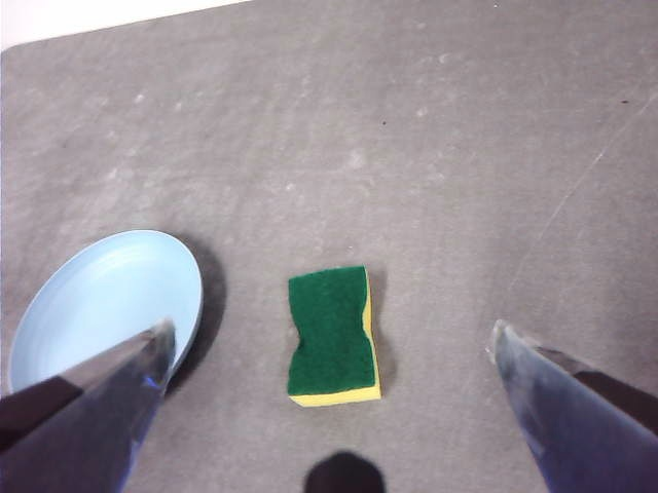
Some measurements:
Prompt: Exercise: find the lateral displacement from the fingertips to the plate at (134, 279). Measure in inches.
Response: 8.0 in left

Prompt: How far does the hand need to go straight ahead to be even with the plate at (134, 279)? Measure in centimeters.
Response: 30.9 cm

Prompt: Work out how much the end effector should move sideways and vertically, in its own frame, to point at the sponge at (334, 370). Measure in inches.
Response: 0.1 in left, then 5.3 in down

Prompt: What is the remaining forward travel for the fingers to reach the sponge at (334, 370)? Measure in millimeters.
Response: 165 mm

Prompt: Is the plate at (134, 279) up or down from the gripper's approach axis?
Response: down

